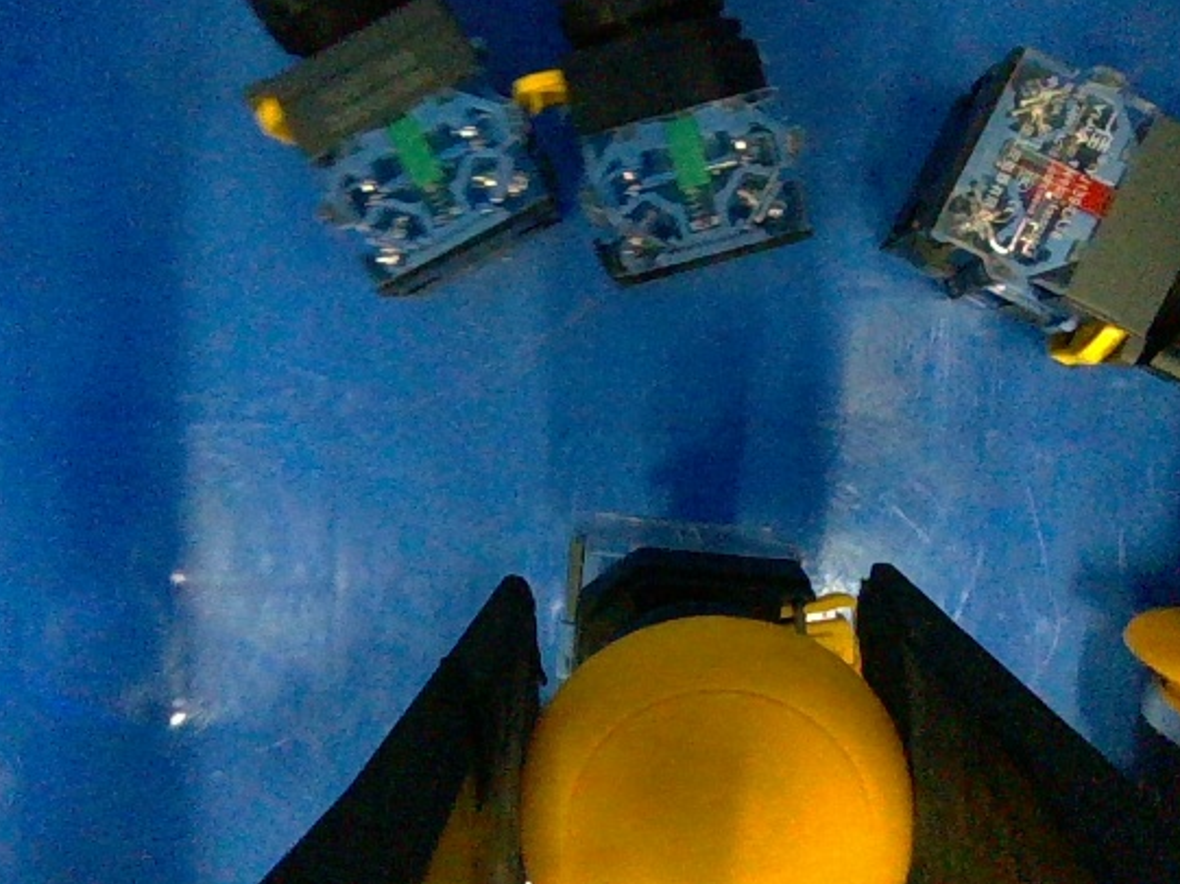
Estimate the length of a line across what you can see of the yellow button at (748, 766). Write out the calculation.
True span: about 3.5 cm
Endpoints: (528, 766), (904, 766)
Apparent span = 904 - 528 = 376 px
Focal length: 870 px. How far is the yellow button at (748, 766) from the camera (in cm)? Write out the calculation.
Depth = focal length * true span / apparent span = 870 * 3.5 / 376 = 8.1 cm
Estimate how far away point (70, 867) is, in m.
0.17
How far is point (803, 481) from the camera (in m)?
0.17
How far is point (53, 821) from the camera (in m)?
0.17
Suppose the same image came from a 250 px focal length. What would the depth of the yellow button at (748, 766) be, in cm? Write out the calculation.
Depth = focal length * true span / apparent span = 250 * 3.5 / 376 = 2.3 cm
